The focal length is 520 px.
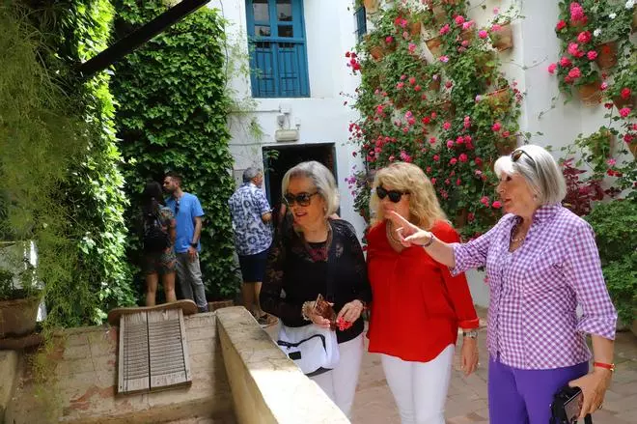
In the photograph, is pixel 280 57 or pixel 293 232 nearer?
pixel 293 232

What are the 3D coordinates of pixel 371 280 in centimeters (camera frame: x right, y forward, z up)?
(26, 255, -34)

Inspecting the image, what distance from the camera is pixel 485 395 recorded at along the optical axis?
3859 mm

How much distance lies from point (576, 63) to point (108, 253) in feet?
14.5

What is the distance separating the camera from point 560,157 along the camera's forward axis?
5.07 meters

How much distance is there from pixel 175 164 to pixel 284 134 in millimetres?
1947

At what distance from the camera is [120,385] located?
2.87 metres

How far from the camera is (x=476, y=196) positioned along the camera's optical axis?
5.54 meters

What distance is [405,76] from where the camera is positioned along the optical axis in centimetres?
653

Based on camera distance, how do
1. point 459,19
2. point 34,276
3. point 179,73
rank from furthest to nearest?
point 179,73 > point 459,19 > point 34,276

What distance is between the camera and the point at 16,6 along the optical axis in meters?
1.90

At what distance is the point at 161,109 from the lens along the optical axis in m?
6.80

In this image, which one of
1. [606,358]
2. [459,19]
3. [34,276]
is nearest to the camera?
[606,358]

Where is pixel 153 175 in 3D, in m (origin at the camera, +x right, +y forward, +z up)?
(-2.19, 6.87, 0.49)

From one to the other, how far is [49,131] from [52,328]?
94cm

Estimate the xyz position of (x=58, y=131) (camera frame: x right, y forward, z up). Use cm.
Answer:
(-104, 207, 32)

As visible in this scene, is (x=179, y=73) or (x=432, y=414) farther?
(x=179, y=73)

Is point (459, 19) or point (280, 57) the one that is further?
point (280, 57)

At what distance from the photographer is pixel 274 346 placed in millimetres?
2535

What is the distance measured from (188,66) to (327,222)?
516 cm

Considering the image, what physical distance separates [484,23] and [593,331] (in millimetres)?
4500

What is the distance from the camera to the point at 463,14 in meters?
5.63

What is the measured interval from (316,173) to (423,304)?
78 cm
